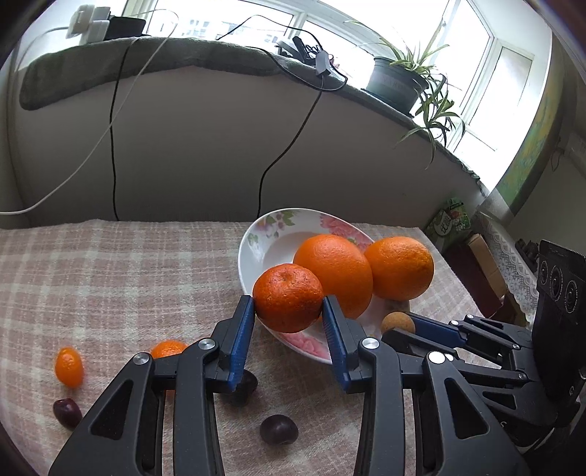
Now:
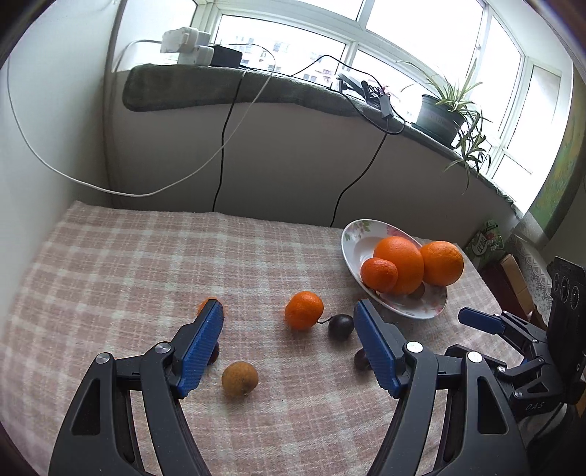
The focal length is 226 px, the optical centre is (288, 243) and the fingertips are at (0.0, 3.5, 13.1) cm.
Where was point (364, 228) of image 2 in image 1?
[284, 222]
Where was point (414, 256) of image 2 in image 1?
[355, 267]
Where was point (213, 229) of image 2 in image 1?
[84, 245]
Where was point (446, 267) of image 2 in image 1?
[408, 276]
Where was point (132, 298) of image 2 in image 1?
[10, 344]
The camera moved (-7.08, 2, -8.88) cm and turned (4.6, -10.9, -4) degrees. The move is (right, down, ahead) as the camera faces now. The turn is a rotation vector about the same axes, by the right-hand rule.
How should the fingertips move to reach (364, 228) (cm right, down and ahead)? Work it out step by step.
Same point in image 1: (284, 222)
Lens distortion: too large to triangulate
Estimated depth ≈ 32.5 cm
Right of the camera ≈ 11.3 cm
Down from the camera ≈ -2.2 cm
Offset = (right, down, depth) − fingertips = (11.3, -2.2, 32.5) − (0.0, 3.5, 13.1) = (11.3, -5.7, 19.4) cm
Between the fingers? no
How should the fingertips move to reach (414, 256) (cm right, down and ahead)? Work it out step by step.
Same point in image 1: (355, 267)
Lens distortion: significant, but it mostly cancels in the depth
Corrected for the turn = (355, 267) rotated by (-4.6, 10.9, 4) degrees = (404, 295)
Parallax in y = 295 − 256 = 39 px
Pixels from centre = 295 − 243 = 52 px
Depth = (focal length × move down − pixels from centre × move ahead) ÷ parallax = (226 × 2 − 52 × (-8.88)) ÷ 39 = (452 − (-461.76)) ÷ 39 = 913.76 ÷ 39 = 23.4 cm
Right of the camera ≈ 14.7 cm
Down from the camera ≈ 1.6 cm
Offset = (right, down, depth) − fingertips = (14.7, 1.6, 23.4) − (0.0, 3.5, 13.1) = (14.7, -1.9, 10.3) cm
Between the fingers? no
